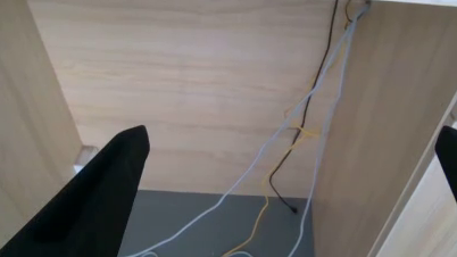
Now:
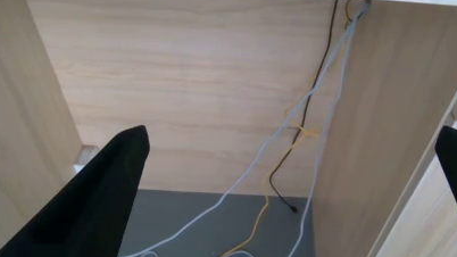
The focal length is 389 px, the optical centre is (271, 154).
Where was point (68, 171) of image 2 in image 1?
[68, 171]
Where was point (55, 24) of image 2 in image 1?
[55, 24]
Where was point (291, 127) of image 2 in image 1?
[291, 128]
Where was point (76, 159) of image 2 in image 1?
[76, 160]
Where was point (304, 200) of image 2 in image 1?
[303, 201]
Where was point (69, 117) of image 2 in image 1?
[70, 118]
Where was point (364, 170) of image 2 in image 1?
[364, 170]
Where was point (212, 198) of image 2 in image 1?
[211, 199]
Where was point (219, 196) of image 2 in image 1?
[219, 196]
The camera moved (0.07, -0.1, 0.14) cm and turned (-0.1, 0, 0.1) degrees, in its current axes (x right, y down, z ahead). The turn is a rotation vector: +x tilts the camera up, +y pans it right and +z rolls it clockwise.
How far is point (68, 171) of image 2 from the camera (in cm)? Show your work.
In image 1: (68, 171)
Lens distortion: small
Without the rotation = (68, 171) rotated by (0.1, 0, -0.1) degrees = (68, 171)
Shift in x = 68 - 68 = 0 px, too small to triangulate
Depth by eye: about 111.7 cm
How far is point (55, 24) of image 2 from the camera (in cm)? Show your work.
In image 1: (55, 24)
Lens distortion: small
Without the rotation = (55, 24) rotated by (0.1, 0, -0.1) degrees = (55, 24)
Shift in x = 55 - 55 = 0 px, too small to triangulate
Depth by eye: about 90.9 cm
